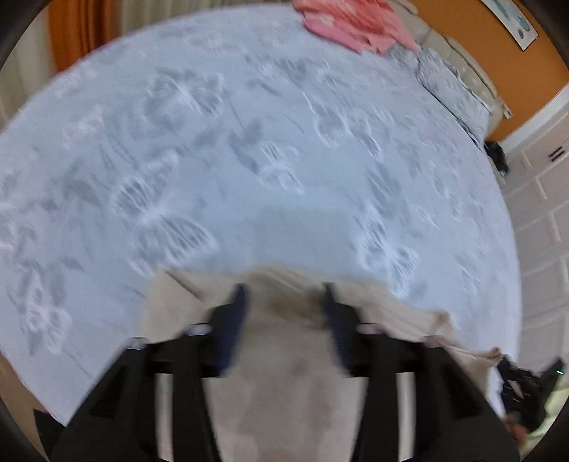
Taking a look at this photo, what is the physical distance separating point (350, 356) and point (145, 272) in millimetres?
159

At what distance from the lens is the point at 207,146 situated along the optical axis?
0.216 m

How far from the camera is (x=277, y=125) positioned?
256mm

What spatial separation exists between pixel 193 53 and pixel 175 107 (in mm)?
195

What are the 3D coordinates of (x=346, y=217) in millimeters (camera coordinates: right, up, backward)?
(68, 15, -231)

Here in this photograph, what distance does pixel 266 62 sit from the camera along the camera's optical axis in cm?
33.9

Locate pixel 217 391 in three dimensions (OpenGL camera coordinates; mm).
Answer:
(-52, -125, -131)

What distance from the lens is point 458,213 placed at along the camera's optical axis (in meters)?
0.368

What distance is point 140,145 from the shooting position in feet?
0.617

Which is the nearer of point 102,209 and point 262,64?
point 102,209

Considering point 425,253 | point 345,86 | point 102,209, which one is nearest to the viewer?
point 102,209

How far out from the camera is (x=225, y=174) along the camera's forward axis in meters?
0.200

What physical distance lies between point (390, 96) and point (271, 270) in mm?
620

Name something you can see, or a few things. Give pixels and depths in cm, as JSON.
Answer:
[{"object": "sweater", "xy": [284, 372], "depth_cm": 14.9}]

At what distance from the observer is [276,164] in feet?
0.741

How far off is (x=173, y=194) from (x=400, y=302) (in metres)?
0.263

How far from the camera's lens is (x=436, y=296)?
24.6cm

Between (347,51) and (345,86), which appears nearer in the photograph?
(345,86)
